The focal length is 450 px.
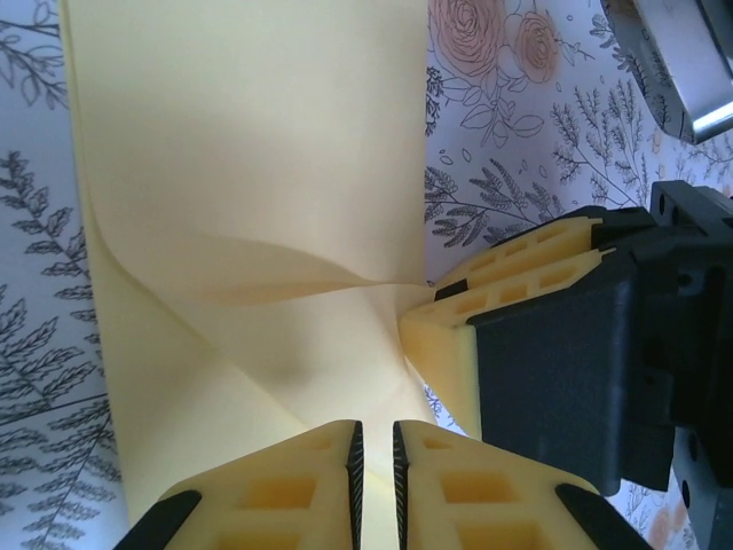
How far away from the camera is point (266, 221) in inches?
4.58

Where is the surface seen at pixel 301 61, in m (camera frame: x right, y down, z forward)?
(-0.018, -0.057, 0.118)

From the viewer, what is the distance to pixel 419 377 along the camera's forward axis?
0.155 metres

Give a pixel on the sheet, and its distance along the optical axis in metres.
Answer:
(251, 172), 0.112 metres

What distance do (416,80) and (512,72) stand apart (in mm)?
51

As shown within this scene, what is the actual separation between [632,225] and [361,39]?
0.093 metres

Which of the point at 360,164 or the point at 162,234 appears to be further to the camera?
the point at 360,164

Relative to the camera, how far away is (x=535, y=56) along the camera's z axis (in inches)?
6.94

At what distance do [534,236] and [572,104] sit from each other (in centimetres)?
8.7

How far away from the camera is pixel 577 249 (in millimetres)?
130

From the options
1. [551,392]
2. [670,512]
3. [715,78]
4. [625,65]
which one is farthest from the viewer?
[670,512]

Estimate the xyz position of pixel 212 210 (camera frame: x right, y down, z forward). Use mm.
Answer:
(-38, -16, 108)

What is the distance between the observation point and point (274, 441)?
0.124m

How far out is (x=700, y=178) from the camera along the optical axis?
0.963 feet

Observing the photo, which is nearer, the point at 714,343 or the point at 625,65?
the point at 714,343

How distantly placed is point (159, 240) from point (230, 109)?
0.117 feet

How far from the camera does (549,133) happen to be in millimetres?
187

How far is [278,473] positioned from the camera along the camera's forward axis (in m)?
0.070
